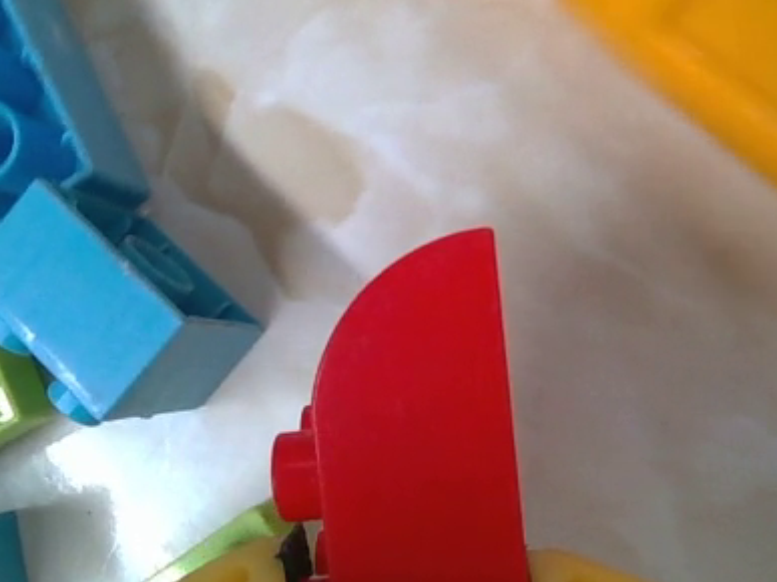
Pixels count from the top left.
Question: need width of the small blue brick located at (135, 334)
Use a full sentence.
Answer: For the small blue brick located at (135, 334), the width is 4.2 centimeters.

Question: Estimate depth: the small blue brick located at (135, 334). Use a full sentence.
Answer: The depth of the small blue brick located at (135, 334) is 10.9 centimeters.

